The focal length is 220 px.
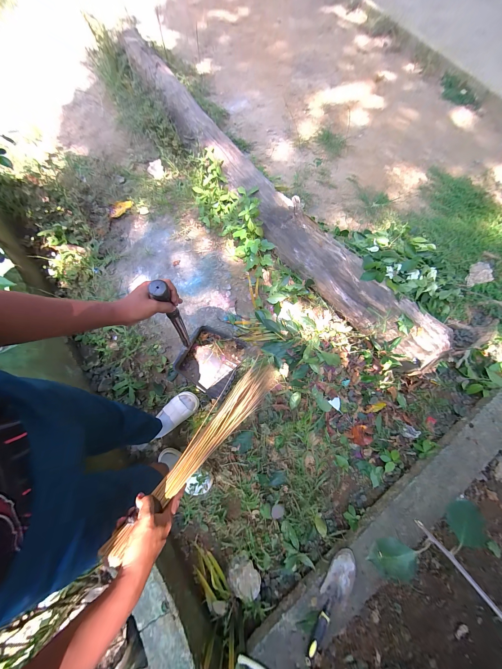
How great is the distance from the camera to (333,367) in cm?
98.9

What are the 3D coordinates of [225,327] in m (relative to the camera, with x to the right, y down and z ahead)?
(-0.125, -0.036, 1.073)

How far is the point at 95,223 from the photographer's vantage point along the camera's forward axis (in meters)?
1.215

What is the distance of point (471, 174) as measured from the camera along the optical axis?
133.8 centimetres

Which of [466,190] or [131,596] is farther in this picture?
[466,190]

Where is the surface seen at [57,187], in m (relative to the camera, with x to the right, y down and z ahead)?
(-1.120, -0.849, 1.260)

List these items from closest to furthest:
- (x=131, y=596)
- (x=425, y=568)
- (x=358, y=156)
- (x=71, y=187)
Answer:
(x=131, y=596), (x=425, y=568), (x=71, y=187), (x=358, y=156)

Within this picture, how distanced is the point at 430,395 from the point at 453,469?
0.295 meters

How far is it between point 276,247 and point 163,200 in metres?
0.742

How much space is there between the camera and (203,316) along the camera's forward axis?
1.102 meters

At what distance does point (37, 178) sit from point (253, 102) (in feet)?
4.987

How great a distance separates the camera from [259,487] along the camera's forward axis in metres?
0.872

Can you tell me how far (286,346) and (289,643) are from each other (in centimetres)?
95.4

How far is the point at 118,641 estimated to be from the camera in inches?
28.67

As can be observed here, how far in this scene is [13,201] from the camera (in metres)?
1.194

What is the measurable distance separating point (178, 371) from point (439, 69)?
2.685 meters

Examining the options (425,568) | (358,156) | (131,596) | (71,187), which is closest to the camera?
(131,596)

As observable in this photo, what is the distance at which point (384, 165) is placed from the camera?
136.7 cm

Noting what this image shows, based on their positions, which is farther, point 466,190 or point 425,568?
point 466,190

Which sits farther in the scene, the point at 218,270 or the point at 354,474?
the point at 218,270

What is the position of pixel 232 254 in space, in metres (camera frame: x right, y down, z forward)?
(-0.099, -0.428, 1.164)

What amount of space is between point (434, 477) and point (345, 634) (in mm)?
592

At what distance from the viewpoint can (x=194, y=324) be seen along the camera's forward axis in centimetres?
108.2
